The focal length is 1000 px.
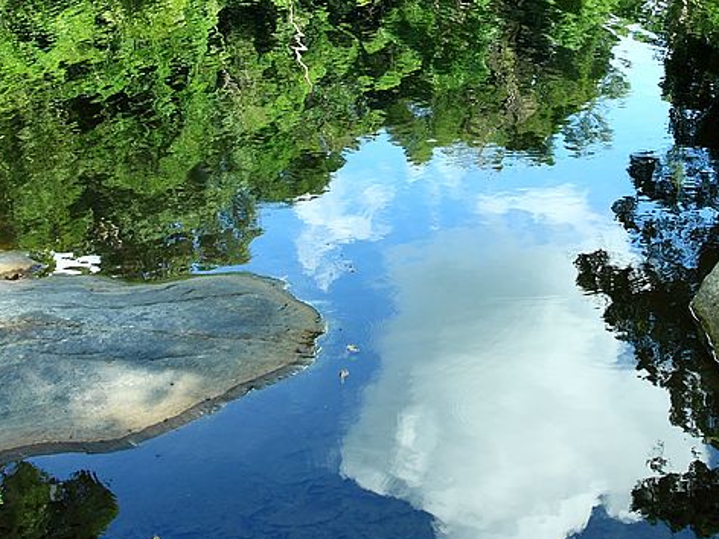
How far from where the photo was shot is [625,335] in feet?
18.1

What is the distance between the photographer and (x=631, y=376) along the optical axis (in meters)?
5.13

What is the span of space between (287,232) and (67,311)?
1.81 m

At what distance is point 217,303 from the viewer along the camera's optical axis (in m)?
5.65

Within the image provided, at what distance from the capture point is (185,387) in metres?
4.98

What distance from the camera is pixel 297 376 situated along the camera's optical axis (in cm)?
518

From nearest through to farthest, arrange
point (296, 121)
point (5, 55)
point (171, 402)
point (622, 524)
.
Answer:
point (622, 524) → point (171, 402) → point (296, 121) → point (5, 55)

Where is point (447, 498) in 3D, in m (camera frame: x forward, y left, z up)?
(4.39, -0.38, -0.98)

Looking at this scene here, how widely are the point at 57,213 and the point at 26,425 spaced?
2.82m

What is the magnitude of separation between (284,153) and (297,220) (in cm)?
136

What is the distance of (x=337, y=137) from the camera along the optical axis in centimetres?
866

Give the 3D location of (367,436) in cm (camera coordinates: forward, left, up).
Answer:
(476, -5, -77)

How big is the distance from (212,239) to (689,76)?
555cm

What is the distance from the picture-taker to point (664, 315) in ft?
18.5

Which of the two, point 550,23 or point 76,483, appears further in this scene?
point 550,23

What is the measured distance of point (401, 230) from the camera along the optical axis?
6.91 metres

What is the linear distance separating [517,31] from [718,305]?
23.0ft

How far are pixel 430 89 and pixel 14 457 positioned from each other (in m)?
6.11

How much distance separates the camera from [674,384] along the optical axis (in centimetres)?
501

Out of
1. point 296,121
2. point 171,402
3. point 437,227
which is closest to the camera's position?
point 171,402

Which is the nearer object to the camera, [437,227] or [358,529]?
[358,529]

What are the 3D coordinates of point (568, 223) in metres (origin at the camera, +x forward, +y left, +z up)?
(6.90, -1.47, 0.32)

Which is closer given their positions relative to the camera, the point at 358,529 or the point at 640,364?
the point at 358,529
